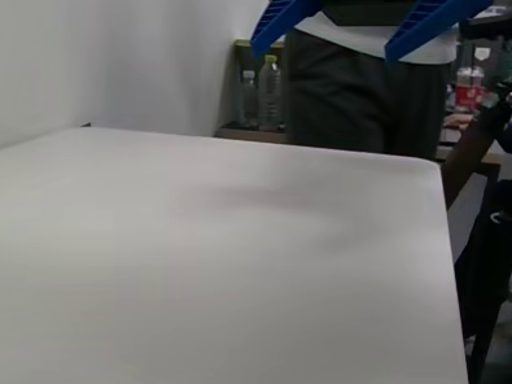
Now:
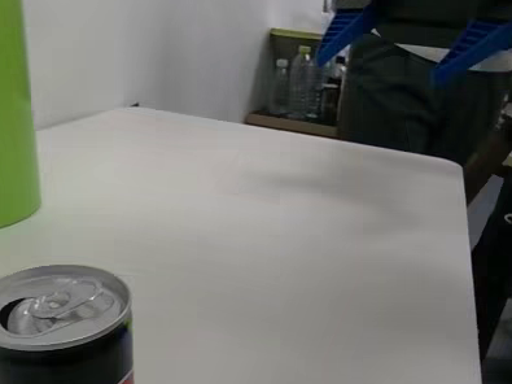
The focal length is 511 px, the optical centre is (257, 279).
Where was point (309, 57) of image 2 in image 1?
[275, 66]
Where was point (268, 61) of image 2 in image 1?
[235, 74]
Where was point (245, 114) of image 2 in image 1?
[214, 131]
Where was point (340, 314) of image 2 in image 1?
[290, 349]
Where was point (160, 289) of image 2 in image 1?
[68, 334]
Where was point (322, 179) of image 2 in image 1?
[282, 188]
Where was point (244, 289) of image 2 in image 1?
[174, 326]
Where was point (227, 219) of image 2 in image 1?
[167, 241]
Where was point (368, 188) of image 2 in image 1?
[334, 195]
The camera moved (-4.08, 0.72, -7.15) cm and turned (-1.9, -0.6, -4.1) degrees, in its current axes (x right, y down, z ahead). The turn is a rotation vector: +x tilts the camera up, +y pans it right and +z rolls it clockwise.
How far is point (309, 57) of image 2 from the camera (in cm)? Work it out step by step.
Match in image 1: (275, 66)
Lens distortion: small
Without the rotation = (275, 66) rotated by (1.9, 0.6, 4.1) degrees = (297, 48)
Parallax in x = 297 − 309 = -12 px
Pixels from centre = 297 − 257 = 40 px
Depth = (focal length × move right − pixels from centre × move ahead) ÷ parallax = (511 × (-4.08) − 40 × (-7.15)) ÷ (-12) = (-2084.88 − (-286)) ÷ (-12) = -1798.88 ÷ (-12) = 149.9 cm
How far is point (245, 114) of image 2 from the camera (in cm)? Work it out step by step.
Match in image 1: (214, 131)
Lens distortion: small
Without the rotation = (214, 131) rotated by (1.9, 0.6, 4.1) degrees = (230, 110)
Parallax in x = 230 − 245 = -15 px
Pixels from centre = 230 − 257 = -27 px
Depth = (focal length × move right − pixels from centre × move ahead) ÷ parallax = (511 × (-4.08) − (-27) × (-7.15)) ÷ (-15) = (-2084.88 − 193.05) ÷ (-15) = -2277.93 ÷ (-15) = 151.9 cm
